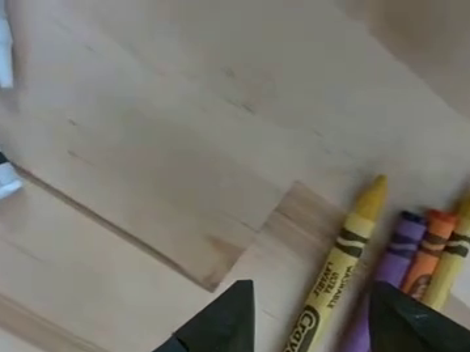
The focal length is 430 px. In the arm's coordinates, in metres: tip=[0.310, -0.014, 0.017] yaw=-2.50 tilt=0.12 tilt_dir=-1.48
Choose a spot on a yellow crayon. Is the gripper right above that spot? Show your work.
Yellow crayon: at (344, 254)
Going straight down, the gripper lands at: (310, 271)
Offset right in the picture ≈ 0.010 m
Offset up in the picture ≈ 0.007 m
Picture right, in the arm's axes = (cos(yaw), sin(yaw)) = (cos(-2.50), sin(-2.50)) = (-0.801, -0.598)
Picture up, in the arm's axes = (-sin(yaw), cos(yaw)) = (0.598, -0.801)
Move = offset right × picture right + offset up × picture up = 0.010 × (-0.801, -0.598) + 0.007 × (0.598, -0.801) = (-0.004, -0.012) m
New position = tip + move = (0.310, -0.014) + (-0.004, -0.012) = (0.306, -0.026) m
Length of the move = √((-0.004)² + (-0.012)²) = 0.013 m
Lined up (within 0.02 m)? 0.013 < 0.02, so yes
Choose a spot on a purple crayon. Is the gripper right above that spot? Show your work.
Purple crayon: at (409, 230)
Going straight down, the gripper lands at: (310, 271)
Offset right in the picture ≈ 0.030 m
Offset up in the picture ≈ 0.014 m
Picture right, in the arm's axes = (cos(yaw), sin(yaw)) = (cos(-2.50), sin(-2.50)) = (-0.801, -0.598)
Picture up, in the arm's axes = (-sin(yaw), cos(yaw)) = (0.598, -0.801)
Move = offset right × picture right + offset up × picture up = 0.030 × (-0.801, -0.598) + 0.014 × (0.598, -0.801) = (-0.016, -0.029) m
New position = tip + move = (0.310, -0.014) + (-0.016, -0.029) = (0.294, -0.043) m
Length of the move = √((-0.016)² + (-0.029)²) = 0.033 m
Lined up (within 0.02 m)? 0.033 ≥ 0.02, so no
